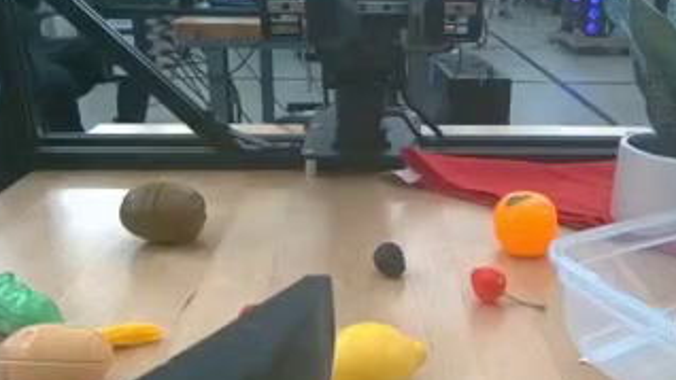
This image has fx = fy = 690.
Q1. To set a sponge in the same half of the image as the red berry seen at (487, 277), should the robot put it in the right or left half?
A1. right

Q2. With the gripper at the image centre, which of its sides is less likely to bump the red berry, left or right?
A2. left

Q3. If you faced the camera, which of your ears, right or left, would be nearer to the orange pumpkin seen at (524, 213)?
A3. left

